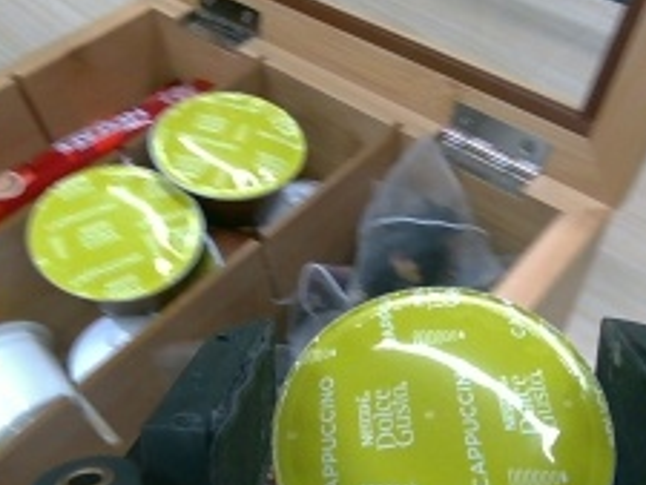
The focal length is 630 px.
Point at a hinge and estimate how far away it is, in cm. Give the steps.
Position in the image: (495, 150)
Edge pixels: (448, 130), (539, 171)
Apparent size = sqrt((539 - 448)^2 + (171 - 130)^2) = 100 px
Real size: about 3.6 cm
Distance = focal length * real size / apparent size = 630 * 3.6 / 100 = 22.7 cm
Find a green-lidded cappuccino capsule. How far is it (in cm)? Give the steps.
Position in the image: (443, 431)
Edge pixels: (277, 447), (612, 447)
Apparent size = 612 - 277 = 335 px
Real size: about 4.4 cm
Distance = focal length * real size / apparent size = 630 * 4.4 / 335 = 8.3 cm
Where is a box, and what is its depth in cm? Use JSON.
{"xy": [371, 90], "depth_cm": 23.8}
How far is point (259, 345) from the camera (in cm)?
9.0
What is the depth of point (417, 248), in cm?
20.0
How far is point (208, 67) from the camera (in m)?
0.275
